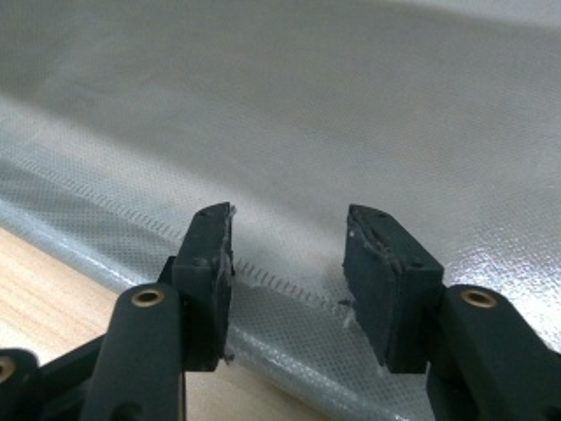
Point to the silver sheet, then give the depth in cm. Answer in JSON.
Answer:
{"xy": [323, 113], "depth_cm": 14.5}

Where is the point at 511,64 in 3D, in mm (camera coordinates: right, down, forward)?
(93, -59, 160)

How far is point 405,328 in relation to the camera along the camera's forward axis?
0.07 meters

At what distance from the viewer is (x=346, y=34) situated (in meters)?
0.17

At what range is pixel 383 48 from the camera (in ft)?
0.56

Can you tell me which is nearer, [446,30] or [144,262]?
[144,262]

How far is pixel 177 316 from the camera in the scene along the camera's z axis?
0.06 m

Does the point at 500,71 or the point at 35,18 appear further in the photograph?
the point at 35,18

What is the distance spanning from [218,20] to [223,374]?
166 millimetres

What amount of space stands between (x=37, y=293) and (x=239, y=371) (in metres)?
0.07

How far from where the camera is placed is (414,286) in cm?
7.0

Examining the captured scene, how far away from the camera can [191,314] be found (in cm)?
7.0

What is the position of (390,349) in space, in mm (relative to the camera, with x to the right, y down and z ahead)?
(21, 26, 73)

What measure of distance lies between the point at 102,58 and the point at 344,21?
115 mm

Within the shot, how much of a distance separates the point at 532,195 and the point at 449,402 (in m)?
0.07

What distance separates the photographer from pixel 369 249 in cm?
8.1

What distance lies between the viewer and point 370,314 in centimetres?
8.1

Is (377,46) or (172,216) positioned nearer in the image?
(172,216)
